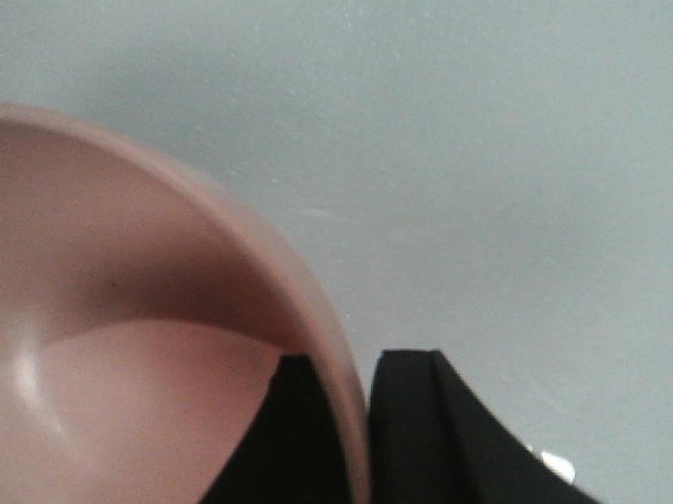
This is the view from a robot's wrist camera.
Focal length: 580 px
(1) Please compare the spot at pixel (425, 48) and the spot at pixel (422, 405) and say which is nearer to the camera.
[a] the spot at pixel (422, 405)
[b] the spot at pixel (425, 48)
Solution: a
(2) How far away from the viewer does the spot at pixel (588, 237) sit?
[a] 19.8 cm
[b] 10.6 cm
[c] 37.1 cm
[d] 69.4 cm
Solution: a
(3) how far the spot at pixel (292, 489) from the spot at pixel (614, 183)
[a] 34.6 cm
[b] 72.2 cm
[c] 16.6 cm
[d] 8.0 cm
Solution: c
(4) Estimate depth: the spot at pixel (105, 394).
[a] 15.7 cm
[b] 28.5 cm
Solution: a
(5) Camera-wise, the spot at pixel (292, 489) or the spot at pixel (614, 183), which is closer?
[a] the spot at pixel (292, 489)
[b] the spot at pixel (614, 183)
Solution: a
